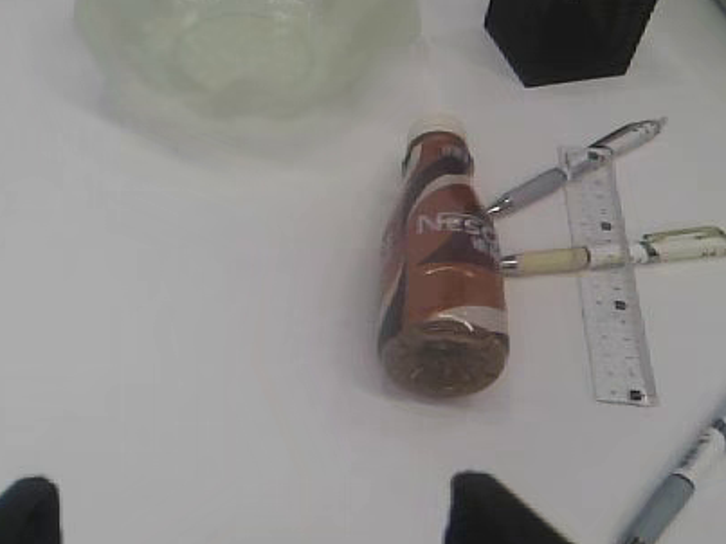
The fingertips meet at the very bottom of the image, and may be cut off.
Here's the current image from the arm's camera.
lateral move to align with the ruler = 18 centimetres right.
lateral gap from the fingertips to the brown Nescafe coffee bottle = 8 centimetres right.
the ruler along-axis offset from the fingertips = 32 centimetres.
